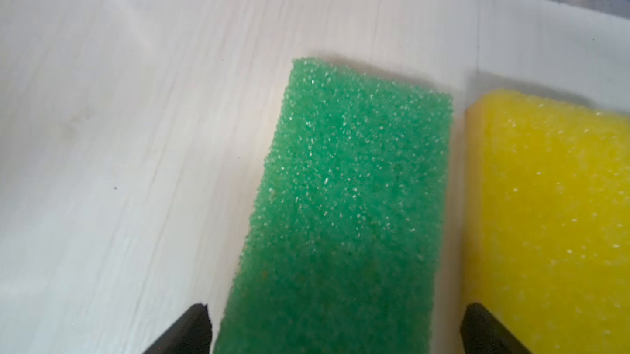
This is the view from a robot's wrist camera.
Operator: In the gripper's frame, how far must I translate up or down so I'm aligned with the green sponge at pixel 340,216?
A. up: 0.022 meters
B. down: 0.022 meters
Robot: A
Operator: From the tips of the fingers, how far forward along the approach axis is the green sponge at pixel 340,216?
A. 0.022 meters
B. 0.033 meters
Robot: A
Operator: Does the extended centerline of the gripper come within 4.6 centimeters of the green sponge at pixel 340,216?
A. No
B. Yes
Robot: B
